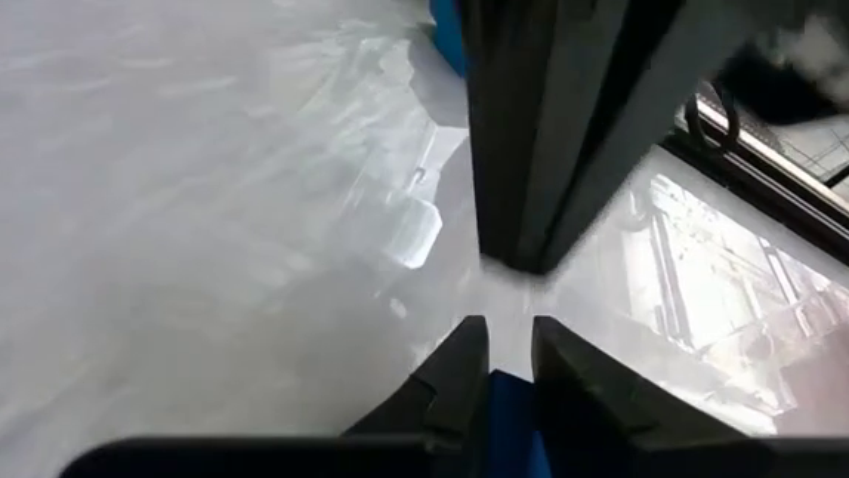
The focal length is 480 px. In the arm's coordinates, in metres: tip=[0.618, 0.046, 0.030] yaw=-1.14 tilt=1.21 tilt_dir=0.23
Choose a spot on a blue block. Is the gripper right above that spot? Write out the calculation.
Blue block: at (509, 428)
Spot straight below the gripper: (461, 393)
Gap right in the image ≈ -0.003 m
Gap up in the image ≈ -0.022 m
Image right, in the arm's axes = (cos(yaw), sin(yaw)) = (cos(-1.14), sin(-1.14)) = (0.418, -0.909)
Image up, in the arm's axes = (-sin(yaw), cos(yaw)) = (0.909, 0.418)
Move = gap right × image right + gap up × image up = -0.003 × (0.418, -0.909) + (-0.022) × (0.909, 0.418) = (-0.021, -0.006) m
Goal = tip + move = (0.618, 0.046) + (-0.021, -0.006) = (0.597, 0.040) m
Distance to move = √((-0.021)² + (-0.006)²) = 0.022 m
Lined up (within 0.02 m)? 0.022 ≥ 0.02, so no
